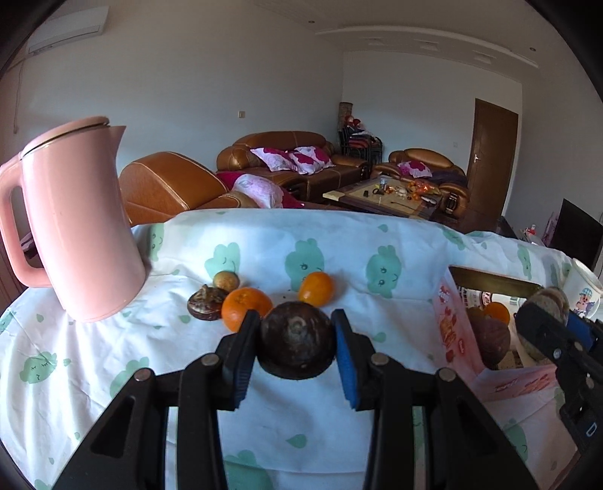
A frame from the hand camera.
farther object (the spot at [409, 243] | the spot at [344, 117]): the spot at [344, 117]
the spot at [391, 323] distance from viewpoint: 21 cm
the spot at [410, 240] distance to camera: 26 cm
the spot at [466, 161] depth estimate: 297 cm
